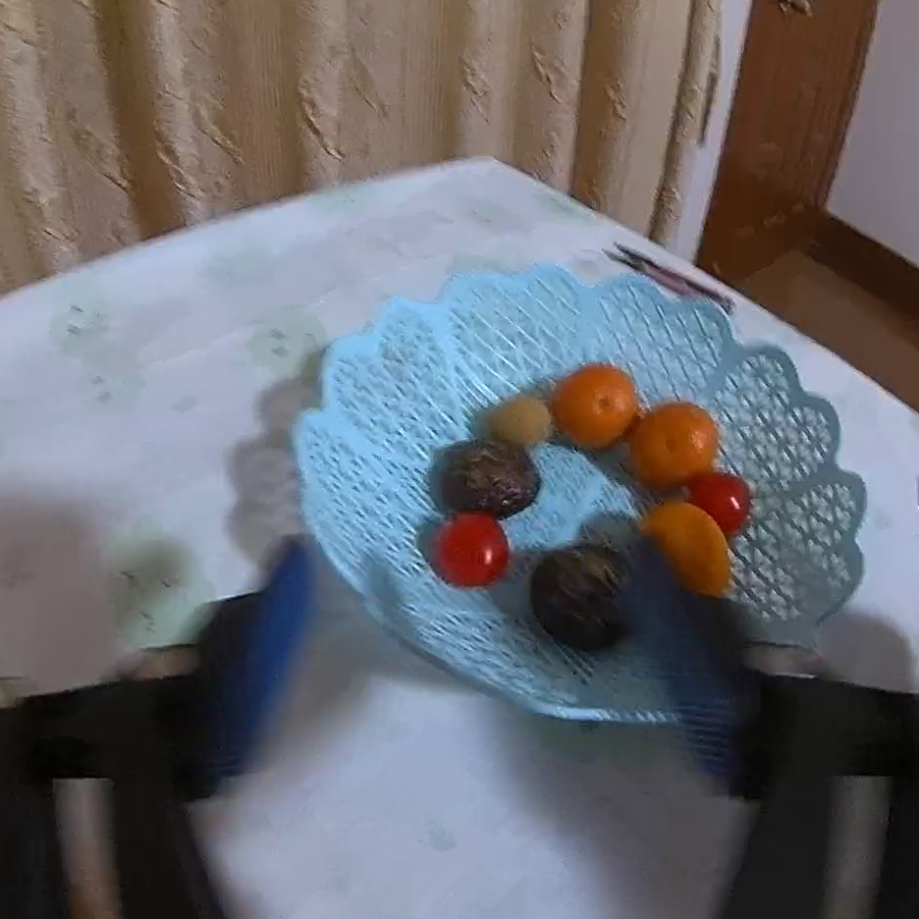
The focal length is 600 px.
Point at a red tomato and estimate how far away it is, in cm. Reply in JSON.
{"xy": [468, 547], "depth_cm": 21.0}
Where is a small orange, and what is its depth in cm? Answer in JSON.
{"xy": [594, 401], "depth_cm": 25.7}
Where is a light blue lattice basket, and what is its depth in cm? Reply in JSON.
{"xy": [408, 388], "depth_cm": 26.4}
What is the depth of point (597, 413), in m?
0.256
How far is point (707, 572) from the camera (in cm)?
19.5
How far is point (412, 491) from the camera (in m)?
0.243
